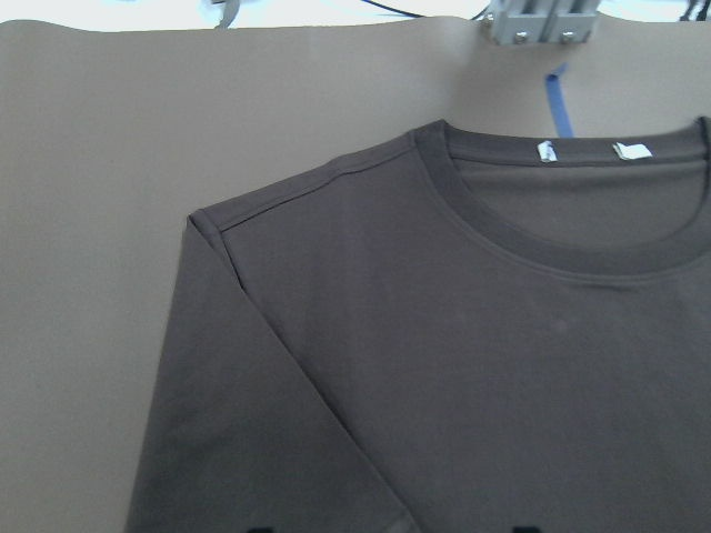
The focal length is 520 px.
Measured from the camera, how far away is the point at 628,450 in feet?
0.842

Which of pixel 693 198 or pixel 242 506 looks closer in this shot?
pixel 242 506

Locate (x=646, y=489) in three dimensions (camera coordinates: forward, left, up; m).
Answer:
(0.247, -0.139, -0.106)

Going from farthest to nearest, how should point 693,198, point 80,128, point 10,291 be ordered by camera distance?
point 693,198, point 80,128, point 10,291

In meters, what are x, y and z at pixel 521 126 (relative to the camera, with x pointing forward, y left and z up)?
(0.372, -0.119, 0.103)

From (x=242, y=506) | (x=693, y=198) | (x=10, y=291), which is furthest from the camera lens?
(x=693, y=198)

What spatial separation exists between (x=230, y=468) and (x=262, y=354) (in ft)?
0.187

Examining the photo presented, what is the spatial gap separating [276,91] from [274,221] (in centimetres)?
9.8

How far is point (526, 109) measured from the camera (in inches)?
14.94

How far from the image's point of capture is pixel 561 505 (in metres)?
0.240

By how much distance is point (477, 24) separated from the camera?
405 millimetres

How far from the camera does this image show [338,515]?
23.2cm

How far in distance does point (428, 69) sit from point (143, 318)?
0.851 ft

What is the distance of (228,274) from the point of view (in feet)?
0.937

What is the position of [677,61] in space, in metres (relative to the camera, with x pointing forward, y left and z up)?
(0.437, -0.273, 0.177)

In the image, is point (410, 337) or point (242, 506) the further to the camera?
point (410, 337)

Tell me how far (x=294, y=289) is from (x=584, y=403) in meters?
0.165

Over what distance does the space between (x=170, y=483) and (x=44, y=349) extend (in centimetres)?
9.1

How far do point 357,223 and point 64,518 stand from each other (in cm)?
20.6

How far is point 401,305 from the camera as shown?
0.955ft

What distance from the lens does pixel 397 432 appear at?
0.253 metres

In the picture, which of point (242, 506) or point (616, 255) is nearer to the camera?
point (242, 506)

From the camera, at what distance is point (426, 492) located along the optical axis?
24.0 centimetres
